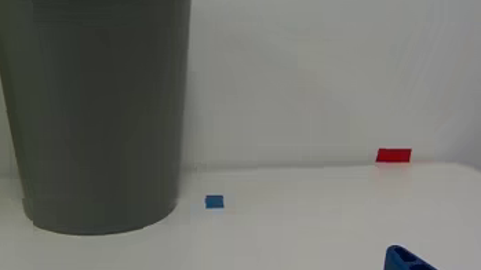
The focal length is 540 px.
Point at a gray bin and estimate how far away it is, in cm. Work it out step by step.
Pixel: (94, 102)
Opposite edges: (7, 108), (182, 108)
Span in pixels = 182 − 7 = 175 px
Actual span ≈ 16.5 cm
Distance = focal length × actual span / span in pixels = 540 × 16.5 / 175 = 50.9 cm
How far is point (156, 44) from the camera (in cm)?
47.3
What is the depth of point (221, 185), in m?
0.630
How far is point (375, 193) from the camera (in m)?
0.599
